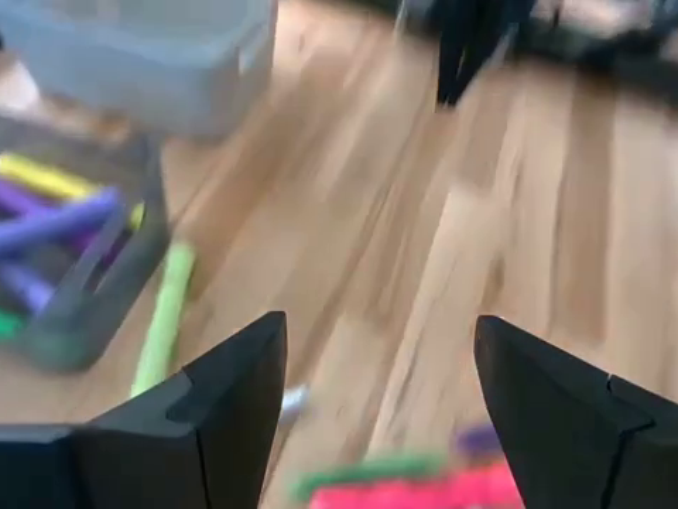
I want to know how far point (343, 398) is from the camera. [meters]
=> Point (343, 398) has a depth from the camera of 0.274 m.
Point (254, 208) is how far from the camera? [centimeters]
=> Point (254, 208) is at a depth of 34.3 cm.
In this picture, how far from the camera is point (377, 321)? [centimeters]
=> In camera coordinates, point (377, 321) has a depth of 30.3 cm.
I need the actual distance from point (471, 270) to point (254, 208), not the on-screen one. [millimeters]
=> A string stretched from point (471, 270) to point (254, 208) would measure 166 mm.
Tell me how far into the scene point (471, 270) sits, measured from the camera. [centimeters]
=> The range from the camera to point (471, 270) is 33.1 cm.
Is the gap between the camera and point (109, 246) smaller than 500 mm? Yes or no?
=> yes
